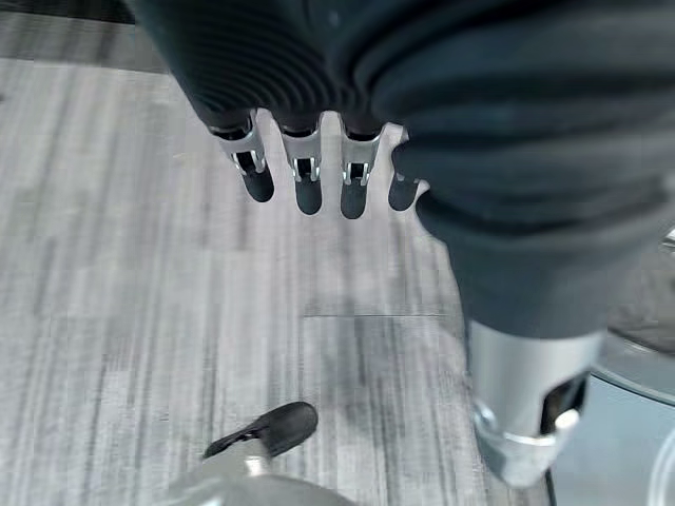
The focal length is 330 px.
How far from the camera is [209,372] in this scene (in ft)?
1.882

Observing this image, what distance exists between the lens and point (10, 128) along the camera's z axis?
64.0 cm

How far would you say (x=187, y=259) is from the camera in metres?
0.620

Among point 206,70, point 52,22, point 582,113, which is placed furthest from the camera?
point 52,22

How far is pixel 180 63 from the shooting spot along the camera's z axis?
0.073 m

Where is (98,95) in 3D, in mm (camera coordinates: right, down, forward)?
(-516, -371, 693)

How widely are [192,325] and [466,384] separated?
0.521 metres

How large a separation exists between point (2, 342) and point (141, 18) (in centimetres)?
71.0

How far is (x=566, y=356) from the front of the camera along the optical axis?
68mm

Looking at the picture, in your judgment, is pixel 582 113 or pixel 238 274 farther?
pixel 238 274

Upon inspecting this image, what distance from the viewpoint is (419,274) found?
686mm

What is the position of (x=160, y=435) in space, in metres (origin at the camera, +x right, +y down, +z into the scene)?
(-0.296, 0.265, 0.534)

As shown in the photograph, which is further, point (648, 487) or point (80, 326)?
point (80, 326)

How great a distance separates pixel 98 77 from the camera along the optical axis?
2.318 feet

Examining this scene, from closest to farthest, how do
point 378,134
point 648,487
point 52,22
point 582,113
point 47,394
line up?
point 582,113
point 378,134
point 648,487
point 47,394
point 52,22

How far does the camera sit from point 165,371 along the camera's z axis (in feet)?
1.848

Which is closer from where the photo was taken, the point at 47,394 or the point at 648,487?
the point at 648,487

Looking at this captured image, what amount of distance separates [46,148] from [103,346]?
0.415 meters

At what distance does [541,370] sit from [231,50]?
0.092 m

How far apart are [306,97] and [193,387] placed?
594 mm

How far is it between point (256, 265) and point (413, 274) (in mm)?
317

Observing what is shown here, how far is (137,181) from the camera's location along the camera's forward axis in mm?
650

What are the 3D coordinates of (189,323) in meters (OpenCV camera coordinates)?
(-0.278, 0.092, 0.592)
